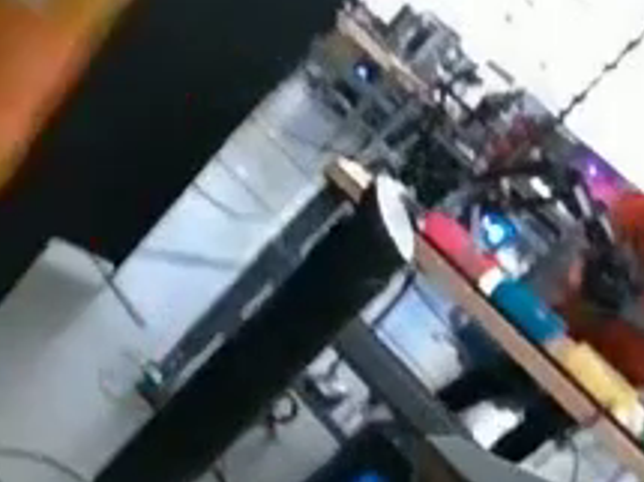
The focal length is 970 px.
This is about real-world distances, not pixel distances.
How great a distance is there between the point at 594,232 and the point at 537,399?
0.50 m

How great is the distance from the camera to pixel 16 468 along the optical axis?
1978 millimetres

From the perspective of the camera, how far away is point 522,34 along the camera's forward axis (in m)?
3.65

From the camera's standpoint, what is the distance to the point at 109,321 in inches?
113.73

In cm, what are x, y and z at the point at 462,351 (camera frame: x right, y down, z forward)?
(49.1, 41.6, 379.2)

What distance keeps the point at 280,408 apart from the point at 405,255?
5.848ft

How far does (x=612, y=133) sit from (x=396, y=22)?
0.89m

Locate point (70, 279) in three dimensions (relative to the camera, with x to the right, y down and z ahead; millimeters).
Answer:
(-781, 119, 2933)

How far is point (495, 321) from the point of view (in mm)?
2532

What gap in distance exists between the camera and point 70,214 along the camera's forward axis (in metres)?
1.98

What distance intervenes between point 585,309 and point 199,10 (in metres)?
1.55

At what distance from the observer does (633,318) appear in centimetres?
284.4

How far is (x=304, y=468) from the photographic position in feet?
10.10

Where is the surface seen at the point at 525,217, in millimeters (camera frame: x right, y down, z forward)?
(581, -66, 3144)

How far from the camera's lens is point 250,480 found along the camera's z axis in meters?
2.78

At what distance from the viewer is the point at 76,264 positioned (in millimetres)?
3051

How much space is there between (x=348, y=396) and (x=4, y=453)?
4.550 feet
